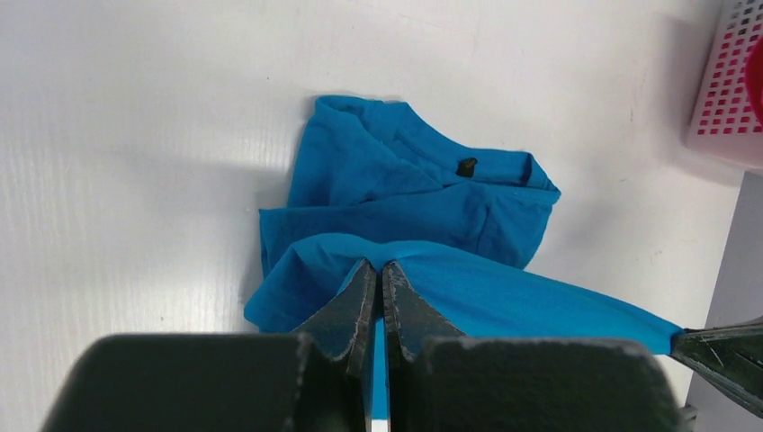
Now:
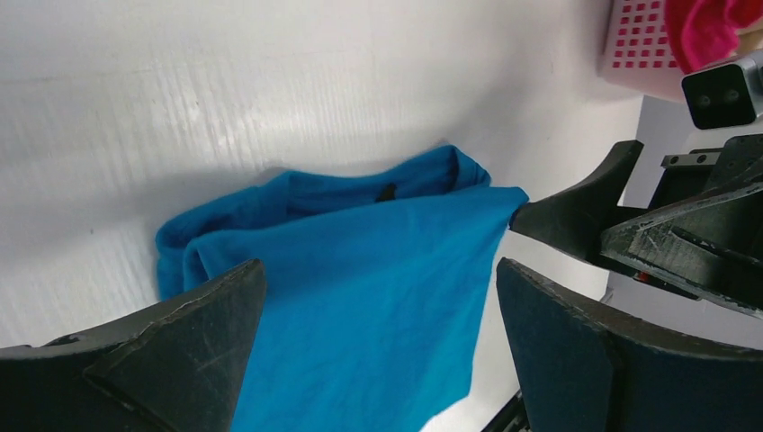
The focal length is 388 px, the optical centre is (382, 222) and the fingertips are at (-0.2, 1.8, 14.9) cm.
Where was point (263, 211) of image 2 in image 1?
[380, 123]
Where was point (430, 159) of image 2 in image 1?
[510, 158]
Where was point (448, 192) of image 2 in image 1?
[521, 189]
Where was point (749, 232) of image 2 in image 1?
out of view
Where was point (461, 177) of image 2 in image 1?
[530, 183]
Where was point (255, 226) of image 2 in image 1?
[371, 132]
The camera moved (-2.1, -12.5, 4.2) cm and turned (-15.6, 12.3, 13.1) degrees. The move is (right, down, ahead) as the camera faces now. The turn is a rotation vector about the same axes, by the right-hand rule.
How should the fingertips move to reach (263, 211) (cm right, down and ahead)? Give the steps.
Match in image 1: (380, 123)
Lens distortion: small
With the camera's turn undone = (380, 123) rotated by (15.6, -12.3, -13.1) degrees = (251, 8)
Shift in y = 8 - 211 = -203 px
Pixels from centre = 8 - 222 = -214 px
Depth = (focal length × move down - pixels from centre × move ahead) / shift = (388 × (-12.5) - (-214) × 4.2) / (-203) = (-4850 - (-898.8)) / (-203) = -3951.2 / (-203) = 19.5 cm
Right of the camera = (x - centre x) × depth / focal length = (263 - 382) × 19.5 / 388 = -6.0 cm
Down from the camera = (y - centre y) × depth / focal length = (211 - 222) × 19.5 / 388 = -0.6 cm
Offset = (right, down, depth) - fingertips = (-6.0, -0.6, 19.5) - (-0.2, 1.8, 14.9) = (-5.8, -2.4, 4.6) cm
If I closed now, would that point be between the fingertips? no
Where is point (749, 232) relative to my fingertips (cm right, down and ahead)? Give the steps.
Match in image 1: out of view, so can't triangulate
Depth ≈ 19.8 cm
Right of the camera ≈ 19.4 cm
Down from the camera ≈ 0.5 cm
Offset = (right, down, depth) - fingertips = (19.4, 0.5, 19.8) - (-0.2, 1.8, 14.9) = (19.6, -1.3, 4.9) cm
If I closed now, would that point be between the fingertips? no
